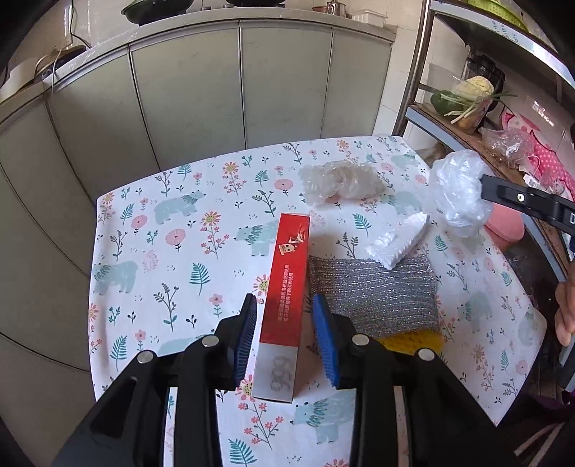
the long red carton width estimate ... 23mm.
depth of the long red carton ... 108mm.
